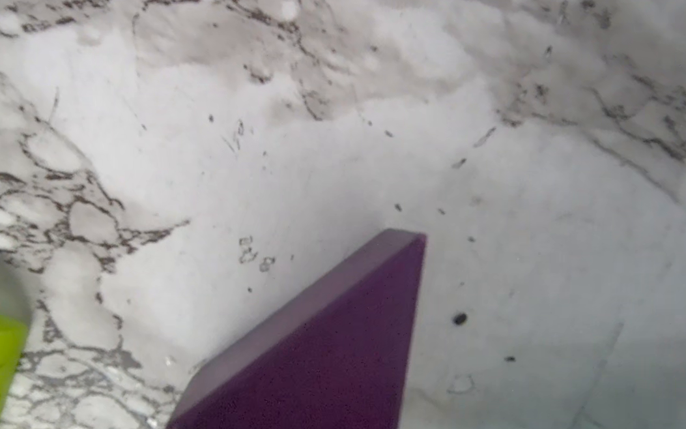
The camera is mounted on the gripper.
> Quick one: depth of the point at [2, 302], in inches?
That's 3.8in.
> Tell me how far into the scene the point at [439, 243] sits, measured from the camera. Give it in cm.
I'd say 10.9cm.
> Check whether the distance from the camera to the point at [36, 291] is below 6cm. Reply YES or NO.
NO.
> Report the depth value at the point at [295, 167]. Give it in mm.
Approximately 105mm.
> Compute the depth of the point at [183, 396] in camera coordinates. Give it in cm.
About 9.5cm from the camera.
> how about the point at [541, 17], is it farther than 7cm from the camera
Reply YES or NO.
YES.
